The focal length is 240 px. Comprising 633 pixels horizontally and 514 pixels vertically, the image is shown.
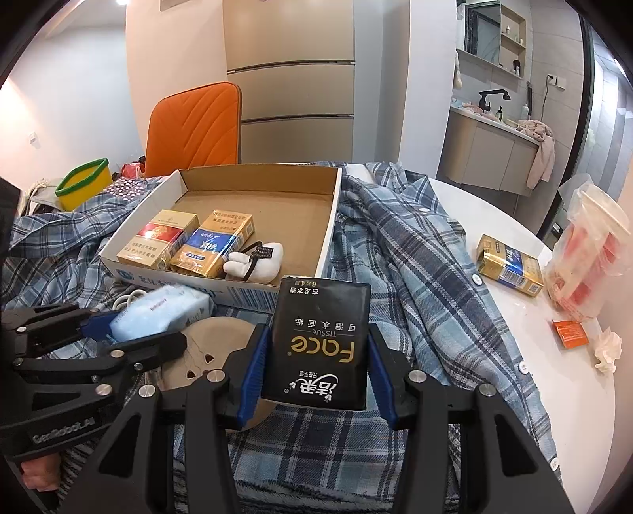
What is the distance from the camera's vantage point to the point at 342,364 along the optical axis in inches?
3.86

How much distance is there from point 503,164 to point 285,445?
1576 mm

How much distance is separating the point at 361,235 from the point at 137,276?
23.3 centimetres

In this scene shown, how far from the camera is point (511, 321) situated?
0.573 feet

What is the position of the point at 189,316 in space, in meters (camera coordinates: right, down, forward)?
(-0.090, 0.035, 0.152)

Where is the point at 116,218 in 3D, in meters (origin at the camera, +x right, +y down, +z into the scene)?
(-0.307, -0.074, 0.273)

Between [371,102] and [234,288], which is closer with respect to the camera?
[234,288]

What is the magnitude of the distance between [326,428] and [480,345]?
11.6 cm

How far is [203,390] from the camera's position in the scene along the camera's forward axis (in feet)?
0.223

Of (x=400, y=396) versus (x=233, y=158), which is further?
(x=233, y=158)

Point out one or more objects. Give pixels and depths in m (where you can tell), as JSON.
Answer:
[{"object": "rumpled blue plaid shirt", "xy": [400, 253], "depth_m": 0.208}, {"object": "smooth white round counter", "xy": [554, 380]}, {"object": "small orange sachet", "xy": [570, 332]}, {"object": "crumpled white tissue", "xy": [607, 350]}]

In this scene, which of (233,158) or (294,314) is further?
(233,158)

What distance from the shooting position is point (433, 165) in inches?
42.36

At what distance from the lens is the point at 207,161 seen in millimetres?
454

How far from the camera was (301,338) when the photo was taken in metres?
0.106

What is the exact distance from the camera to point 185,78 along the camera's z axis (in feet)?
3.310

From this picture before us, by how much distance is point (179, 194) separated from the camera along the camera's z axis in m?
0.306

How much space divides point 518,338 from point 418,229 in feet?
0.499
